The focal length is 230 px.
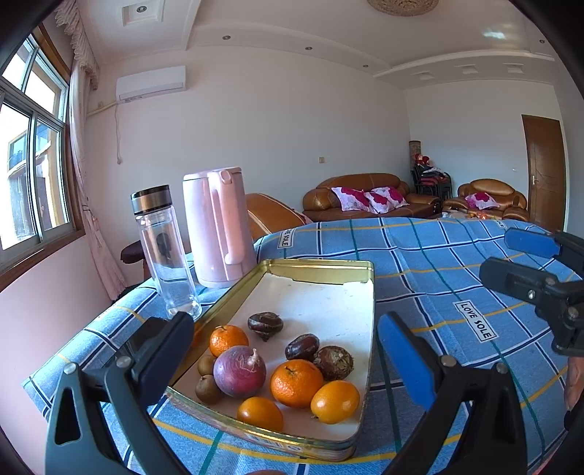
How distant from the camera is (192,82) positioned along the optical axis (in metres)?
1.84

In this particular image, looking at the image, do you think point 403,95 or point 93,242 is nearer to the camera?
point 93,242

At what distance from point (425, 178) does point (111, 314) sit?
4.36m

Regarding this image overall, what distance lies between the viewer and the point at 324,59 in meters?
2.50

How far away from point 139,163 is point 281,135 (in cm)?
172.6

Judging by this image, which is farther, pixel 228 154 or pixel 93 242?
pixel 228 154

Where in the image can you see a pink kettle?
(218, 227)

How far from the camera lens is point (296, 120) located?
2584 millimetres

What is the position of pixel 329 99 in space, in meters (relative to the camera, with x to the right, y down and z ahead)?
(0.657, -2.232, 2.723)

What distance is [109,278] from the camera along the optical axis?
1654 millimetres

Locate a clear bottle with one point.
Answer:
(164,251)

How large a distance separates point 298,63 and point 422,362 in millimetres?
3521

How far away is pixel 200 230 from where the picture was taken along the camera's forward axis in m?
0.40

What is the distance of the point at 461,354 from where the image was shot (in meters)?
0.17

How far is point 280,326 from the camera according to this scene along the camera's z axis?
0.26 metres

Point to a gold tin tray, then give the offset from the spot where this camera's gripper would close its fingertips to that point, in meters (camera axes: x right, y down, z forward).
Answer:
[330, 263], offset (0.075, -0.012, 0.233)

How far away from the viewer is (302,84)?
2475 millimetres

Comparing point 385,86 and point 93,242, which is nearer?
point 93,242

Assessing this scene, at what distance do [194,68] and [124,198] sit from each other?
65.98 inches

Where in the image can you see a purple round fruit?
[239,371]

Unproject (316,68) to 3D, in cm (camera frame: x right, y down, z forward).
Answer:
(46.3, -269.7, 248.5)
